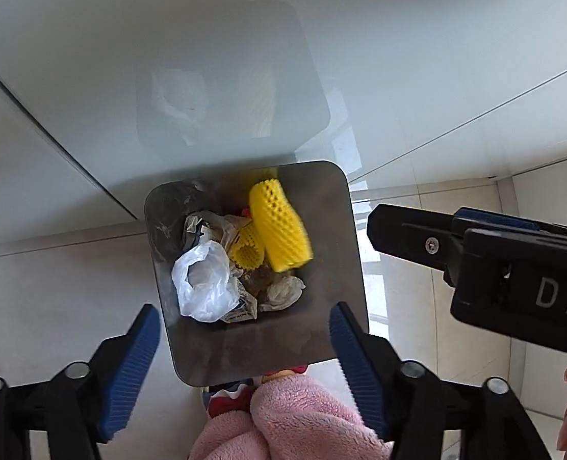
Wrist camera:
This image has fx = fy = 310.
How far into the scene is the spot at pixel [308, 98], counting from the camera? Roughly is fine. Write numbers in words. Nineteen centimetres.
Give me the range from the camera to the spot at pixel [119, 71]. Roughly is fine. Write numbers in words. Eleven centimetres.
For my depth test, please say which of the spot at pixel [72, 257] and the spot at pixel [238, 57] is the farther object. The spot at pixel [72, 257].
Given the spot at pixel [125, 348] and the spot at pixel [376, 41], return the one closer to the camera. The spot at pixel [125, 348].
How far is the spot at pixel [112, 190] from me, looking through this camera? Roughly is fine. Write numbers in words. Thirty centimetres.
